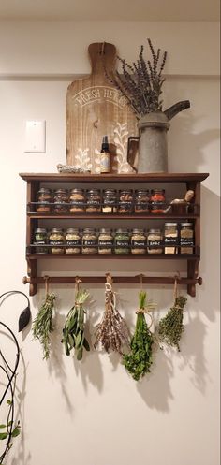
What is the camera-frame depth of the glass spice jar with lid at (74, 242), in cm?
141.2
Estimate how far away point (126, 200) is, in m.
1.413
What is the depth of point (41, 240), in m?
1.420
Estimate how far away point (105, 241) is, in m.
1.409
